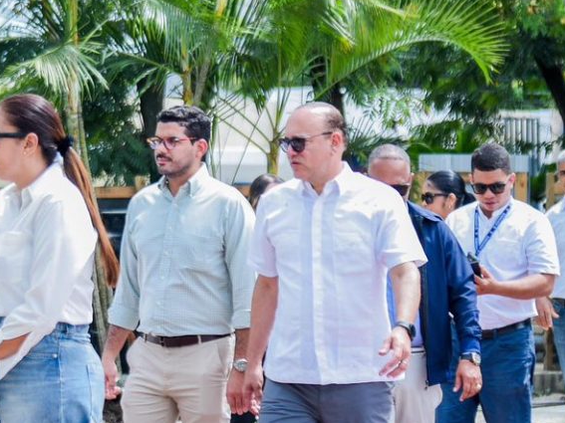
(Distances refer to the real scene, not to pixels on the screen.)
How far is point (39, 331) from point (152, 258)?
1.96 m

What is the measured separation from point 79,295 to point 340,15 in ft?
29.1

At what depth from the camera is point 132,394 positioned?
7.22 m

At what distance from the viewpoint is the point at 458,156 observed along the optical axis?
25.5 m

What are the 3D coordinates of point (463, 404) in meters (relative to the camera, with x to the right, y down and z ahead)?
(0.91, 0.97, 9.01)

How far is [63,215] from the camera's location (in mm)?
5464

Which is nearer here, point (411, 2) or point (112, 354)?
point (112, 354)

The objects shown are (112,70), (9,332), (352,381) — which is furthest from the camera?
(112,70)

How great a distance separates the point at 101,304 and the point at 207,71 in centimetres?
203

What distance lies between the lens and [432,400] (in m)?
8.25

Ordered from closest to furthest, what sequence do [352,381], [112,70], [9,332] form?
[9,332], [352,381], [112,70]

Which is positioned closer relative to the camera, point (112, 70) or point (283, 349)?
point (283, 349)

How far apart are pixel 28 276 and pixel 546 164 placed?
62.7 ft

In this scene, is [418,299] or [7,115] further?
[418,299]

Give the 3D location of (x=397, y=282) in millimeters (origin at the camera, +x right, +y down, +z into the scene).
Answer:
(427, 265, 6721)

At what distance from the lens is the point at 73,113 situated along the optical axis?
13114 mm

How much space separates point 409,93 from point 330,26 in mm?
9900

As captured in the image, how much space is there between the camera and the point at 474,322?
8165mm

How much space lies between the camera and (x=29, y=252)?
5.46 meters

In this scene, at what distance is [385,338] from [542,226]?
9.38 ft

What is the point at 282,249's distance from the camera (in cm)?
685

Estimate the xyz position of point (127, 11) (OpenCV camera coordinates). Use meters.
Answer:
(-1.20, -1.54, 13.71)

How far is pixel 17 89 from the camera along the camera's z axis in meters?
13.3
